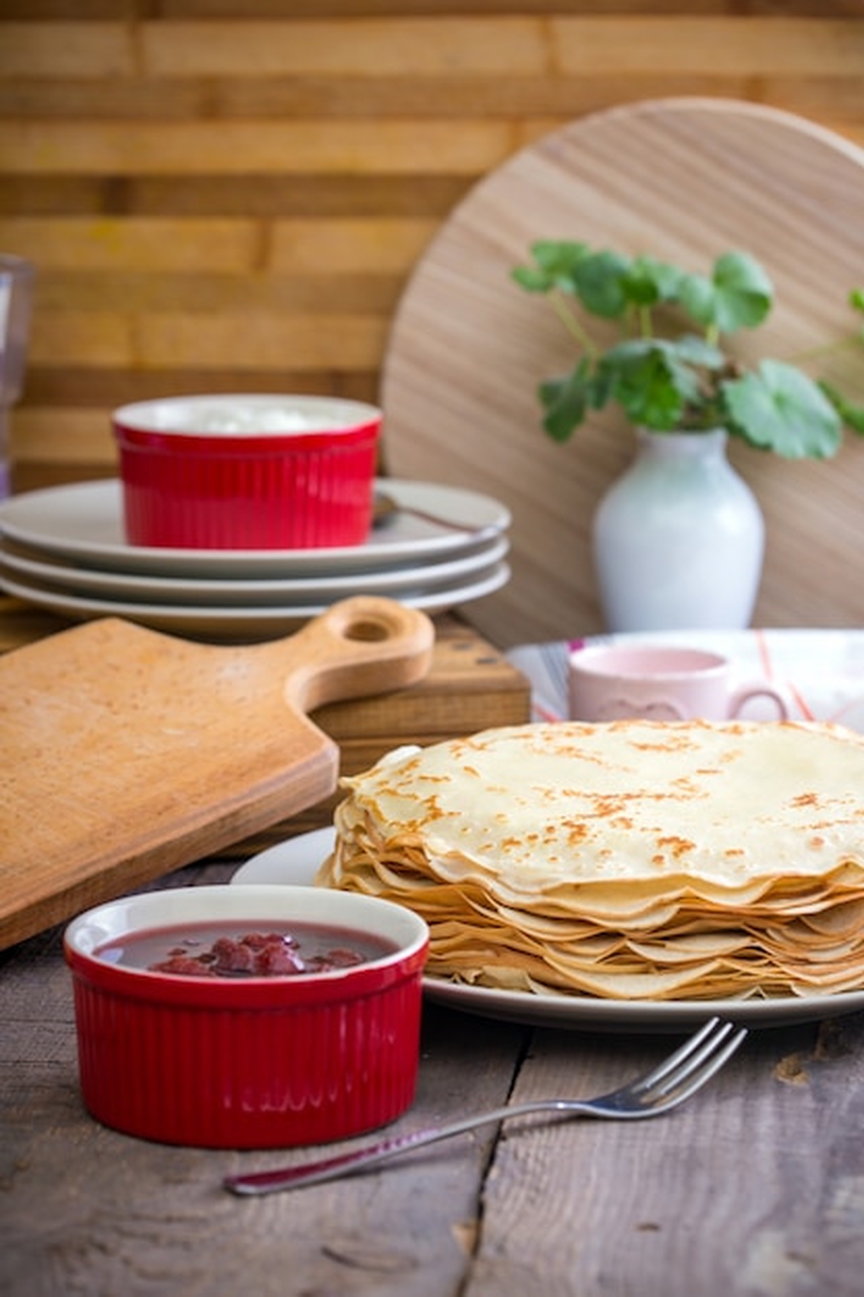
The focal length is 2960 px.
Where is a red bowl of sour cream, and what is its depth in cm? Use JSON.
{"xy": [247, 471], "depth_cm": 107.8}
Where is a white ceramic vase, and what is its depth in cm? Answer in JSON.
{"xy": [678, 539], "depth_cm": 123.0}
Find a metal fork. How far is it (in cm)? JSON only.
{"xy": [603, 1105], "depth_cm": 78.1}
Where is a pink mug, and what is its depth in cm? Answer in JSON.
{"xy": [659, 686], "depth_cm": 100.8}
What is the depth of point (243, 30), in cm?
130.2
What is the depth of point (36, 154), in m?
1.323
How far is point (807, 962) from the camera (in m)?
0.814
